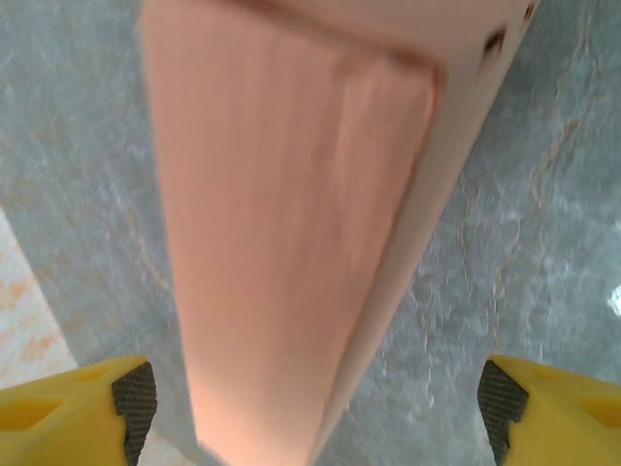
Query: camera to the point at (390, 356) distance pls
In mm, please. Leave out the unit.
Result: 218
Query: Which has the larger depth value, the point at (48, 48) or the point at (102, 286)?
Result: point at (102, 286)
Query: What's the z-distance of the point at (135, 342) from the camera (mm)? Leave out the unit.
Result: 447
